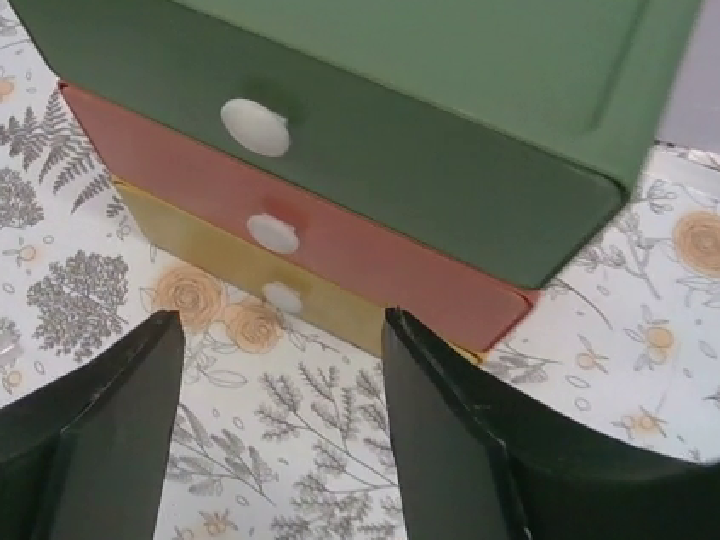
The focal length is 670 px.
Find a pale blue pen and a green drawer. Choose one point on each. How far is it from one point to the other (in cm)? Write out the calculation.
Pale blue pen: at (4, 351), depth ≈ 35.5 cm
Green drawer: at (458, 4), depth ≈ 16.3 cm
Offset across the image ≈ 22.5 cm
Depth offset = 35.5 − 16.3 = 19.2 cm
Distance = √(offset across the image² + depth offset²) = √(22.5² + 19.2²) = 29.6 cm
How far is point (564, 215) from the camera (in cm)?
15.9
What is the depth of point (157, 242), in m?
0.374
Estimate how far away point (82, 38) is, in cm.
20.5
